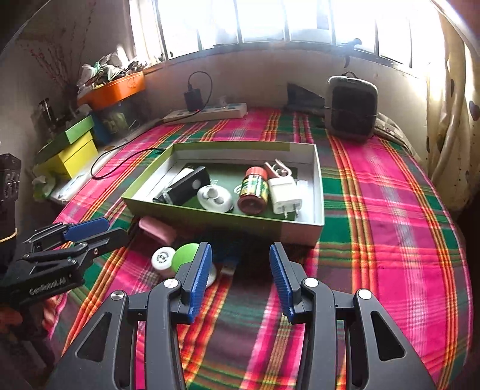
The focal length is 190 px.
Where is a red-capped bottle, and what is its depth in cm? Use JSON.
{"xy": [253, 192], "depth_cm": 19.1}
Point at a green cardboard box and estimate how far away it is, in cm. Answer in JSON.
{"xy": [210, 217], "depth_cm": 17.8}
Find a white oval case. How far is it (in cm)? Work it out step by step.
Pixel: (214, 198)
Edges: (196, 195), (232, 200)
Apparent size = √((232 − 196)² + (200 − 195)²) = 36 px
Physical size ≈ 4.3 cm
Depth = focal length × physical size ÷ apparent size = 190 × 4.3 ÷ 36 = 22.7 cm
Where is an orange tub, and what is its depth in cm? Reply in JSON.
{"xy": [112, 90], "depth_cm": 40.7}
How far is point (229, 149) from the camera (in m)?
0.286
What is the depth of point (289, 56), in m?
0.393
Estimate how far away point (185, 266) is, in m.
0.093
